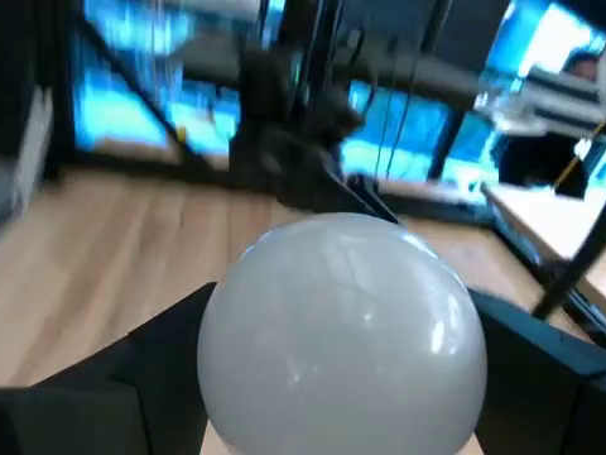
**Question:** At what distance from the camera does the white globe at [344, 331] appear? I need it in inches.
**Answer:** Approx. 2.8in

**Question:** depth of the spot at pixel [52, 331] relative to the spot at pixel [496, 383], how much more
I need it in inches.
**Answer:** Approx. 10.9in

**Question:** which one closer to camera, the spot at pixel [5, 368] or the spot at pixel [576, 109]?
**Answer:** The spot at pixel [5, 368]

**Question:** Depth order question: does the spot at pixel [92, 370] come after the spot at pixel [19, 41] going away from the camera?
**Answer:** Nope

